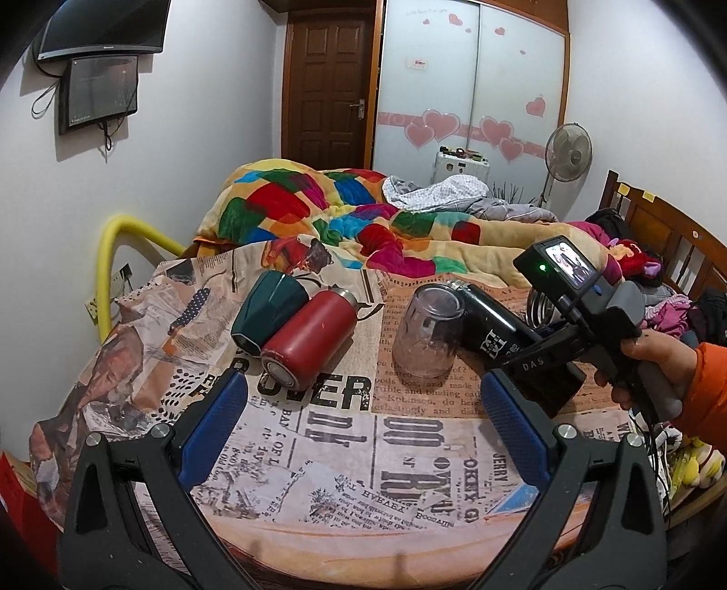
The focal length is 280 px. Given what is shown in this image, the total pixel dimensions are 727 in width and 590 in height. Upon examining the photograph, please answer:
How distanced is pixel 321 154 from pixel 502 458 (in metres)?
2.84

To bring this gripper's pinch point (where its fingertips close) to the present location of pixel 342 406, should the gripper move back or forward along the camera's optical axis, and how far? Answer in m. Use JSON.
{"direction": "forward", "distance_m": 0.134}

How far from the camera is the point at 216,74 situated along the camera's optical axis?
1245 millimetres

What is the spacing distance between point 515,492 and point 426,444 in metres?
0.11

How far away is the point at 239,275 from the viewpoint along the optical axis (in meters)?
0.59

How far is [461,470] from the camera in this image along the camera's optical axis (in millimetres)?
208

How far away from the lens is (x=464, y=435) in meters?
0.24

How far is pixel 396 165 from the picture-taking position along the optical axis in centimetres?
200.3

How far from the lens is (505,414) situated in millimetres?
88

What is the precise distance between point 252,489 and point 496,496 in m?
0.22

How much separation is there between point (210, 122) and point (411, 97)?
56.41 inches

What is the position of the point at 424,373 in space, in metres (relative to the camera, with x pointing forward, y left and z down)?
(0.292, -0.065, 0.088)

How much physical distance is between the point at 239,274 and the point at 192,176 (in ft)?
4.21

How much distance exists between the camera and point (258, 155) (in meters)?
2.25

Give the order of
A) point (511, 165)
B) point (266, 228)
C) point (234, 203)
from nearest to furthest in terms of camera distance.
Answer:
point (266, 228)
point (234, 203)
point (511, 165)

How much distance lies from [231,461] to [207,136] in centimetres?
190.3

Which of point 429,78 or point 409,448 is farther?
point 429,78

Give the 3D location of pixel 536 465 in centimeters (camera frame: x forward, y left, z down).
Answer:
(6.2, -5.3, 5.3)

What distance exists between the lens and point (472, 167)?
1.62 meters

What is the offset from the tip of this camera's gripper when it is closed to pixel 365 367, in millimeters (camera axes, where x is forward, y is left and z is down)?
(173, -2, 49)

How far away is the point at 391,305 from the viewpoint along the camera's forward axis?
0.39 m

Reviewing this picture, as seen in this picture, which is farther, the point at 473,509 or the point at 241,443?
the point at 241,443

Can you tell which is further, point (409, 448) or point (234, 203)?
point (234, 203)

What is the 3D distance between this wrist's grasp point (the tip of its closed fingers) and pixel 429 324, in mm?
145

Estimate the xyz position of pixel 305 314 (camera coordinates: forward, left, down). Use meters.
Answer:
(0.287, 0.061, 0.023)

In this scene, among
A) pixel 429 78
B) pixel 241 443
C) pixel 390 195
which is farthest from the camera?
pixel 429 78

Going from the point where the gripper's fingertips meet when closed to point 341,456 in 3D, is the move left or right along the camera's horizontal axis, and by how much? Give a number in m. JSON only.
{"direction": "left", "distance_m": 0.021}
